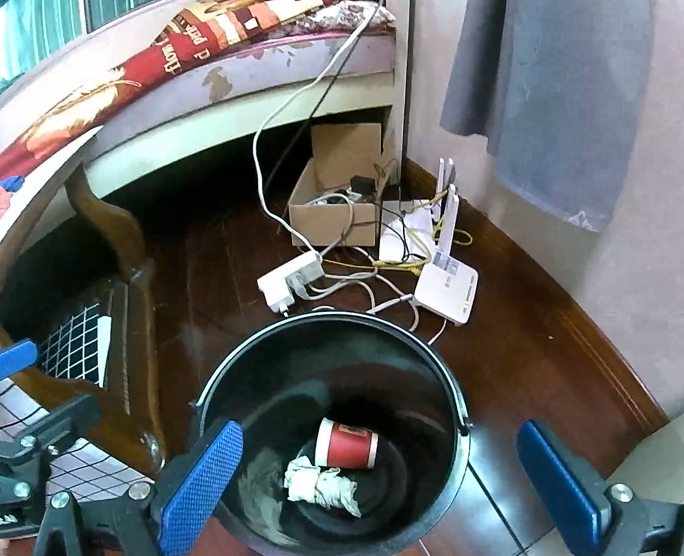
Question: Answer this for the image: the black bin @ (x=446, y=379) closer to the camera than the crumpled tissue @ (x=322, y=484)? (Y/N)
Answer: Y

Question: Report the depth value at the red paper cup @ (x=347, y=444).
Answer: From the lens, the red paper cup @ (x=347, y=444) is about 404 millimeters away.

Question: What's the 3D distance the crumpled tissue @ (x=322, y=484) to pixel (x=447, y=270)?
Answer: The actual distance between the crumpled tissue @ (x=322, y=484) and pixel (x=447, y=270) is close to 458 millimeters.

